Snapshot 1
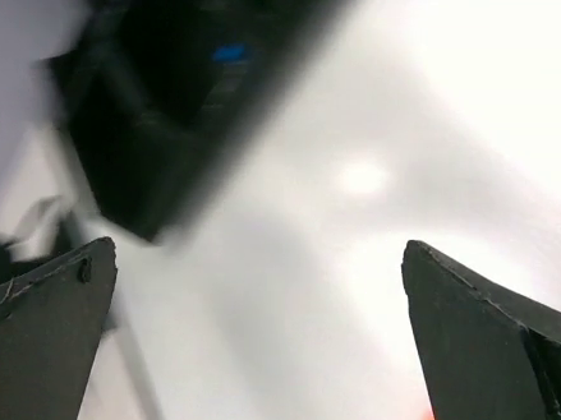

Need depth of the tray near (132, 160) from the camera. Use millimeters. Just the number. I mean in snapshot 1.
564
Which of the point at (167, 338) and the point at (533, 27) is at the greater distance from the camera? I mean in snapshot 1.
point at (167, 338)
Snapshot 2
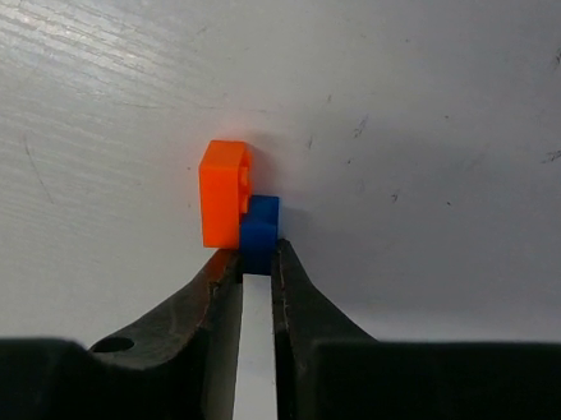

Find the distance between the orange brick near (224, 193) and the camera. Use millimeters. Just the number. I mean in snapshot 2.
125
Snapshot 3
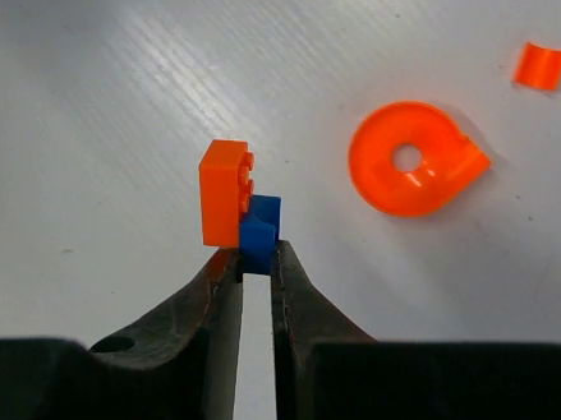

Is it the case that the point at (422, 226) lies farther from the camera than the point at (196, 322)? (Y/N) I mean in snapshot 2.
Y.
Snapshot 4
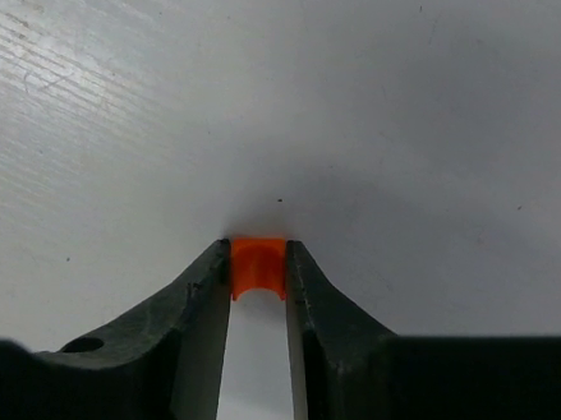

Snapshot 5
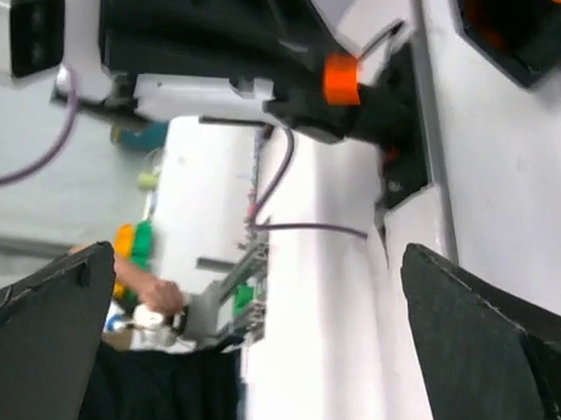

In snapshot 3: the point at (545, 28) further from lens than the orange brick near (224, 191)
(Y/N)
Y.
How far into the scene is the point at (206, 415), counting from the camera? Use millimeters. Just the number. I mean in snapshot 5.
1024
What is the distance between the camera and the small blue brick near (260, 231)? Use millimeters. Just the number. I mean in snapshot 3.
130
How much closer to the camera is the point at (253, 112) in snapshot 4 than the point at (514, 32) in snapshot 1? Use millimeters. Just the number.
171
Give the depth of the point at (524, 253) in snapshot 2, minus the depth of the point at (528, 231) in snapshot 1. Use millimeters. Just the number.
-144
